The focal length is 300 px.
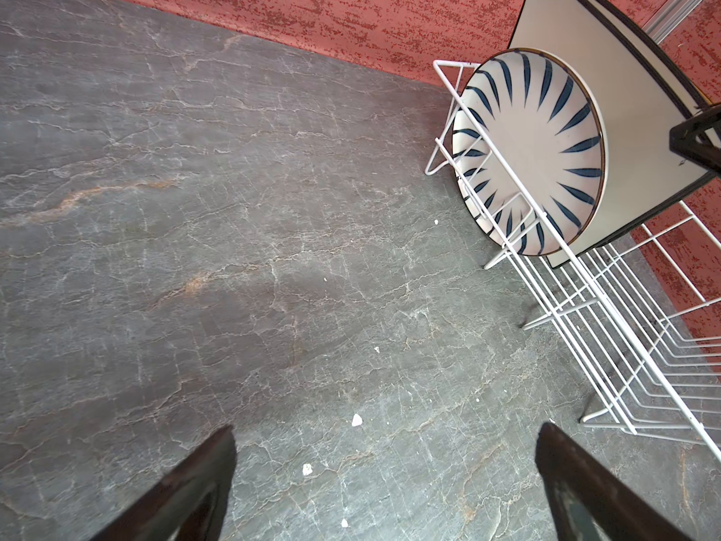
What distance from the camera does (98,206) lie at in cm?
26.8

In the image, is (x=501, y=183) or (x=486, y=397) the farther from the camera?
(x=501, y=183)

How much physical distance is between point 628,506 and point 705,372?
61.9 centimetres

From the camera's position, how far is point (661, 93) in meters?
0.248

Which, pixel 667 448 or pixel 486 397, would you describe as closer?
pixel 486 397

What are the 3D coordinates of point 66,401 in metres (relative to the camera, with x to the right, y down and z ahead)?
(-0.184, 0.077, 0.209)

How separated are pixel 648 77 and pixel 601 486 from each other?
344mm

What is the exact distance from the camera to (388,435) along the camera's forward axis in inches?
10.06

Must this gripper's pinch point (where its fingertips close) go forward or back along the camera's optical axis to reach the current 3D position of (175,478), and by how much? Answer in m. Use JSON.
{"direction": "back", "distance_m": 0.017}

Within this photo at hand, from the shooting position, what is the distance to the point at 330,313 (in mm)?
288

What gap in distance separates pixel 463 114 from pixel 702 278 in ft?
1.800

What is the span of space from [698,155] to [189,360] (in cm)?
36.9

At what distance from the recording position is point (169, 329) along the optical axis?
243 mm

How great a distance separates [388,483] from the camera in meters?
0.240

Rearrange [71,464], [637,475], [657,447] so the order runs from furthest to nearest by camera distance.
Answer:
[657,447], [637,475], [71,464]

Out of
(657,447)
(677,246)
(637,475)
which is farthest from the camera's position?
(677,246)

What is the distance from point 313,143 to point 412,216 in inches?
5.80

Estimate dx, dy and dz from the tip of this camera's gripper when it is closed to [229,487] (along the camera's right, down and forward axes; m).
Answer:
(-0.047, 0.011, 0.003)

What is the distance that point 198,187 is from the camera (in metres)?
0.303

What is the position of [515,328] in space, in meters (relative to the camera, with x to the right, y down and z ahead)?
(0.186, 0.065, 0.349)

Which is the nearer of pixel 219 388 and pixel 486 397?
pixel 219 388

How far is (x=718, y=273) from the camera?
481 mm

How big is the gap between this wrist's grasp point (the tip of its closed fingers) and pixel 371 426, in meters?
0.177

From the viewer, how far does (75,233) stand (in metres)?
0.254

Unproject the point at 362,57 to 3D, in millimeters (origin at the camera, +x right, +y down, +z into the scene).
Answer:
(5, -331, 506)

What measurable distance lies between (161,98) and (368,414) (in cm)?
36.2

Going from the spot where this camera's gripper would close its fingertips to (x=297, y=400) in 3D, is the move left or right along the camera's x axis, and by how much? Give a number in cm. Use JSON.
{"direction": "left", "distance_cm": 5.6}
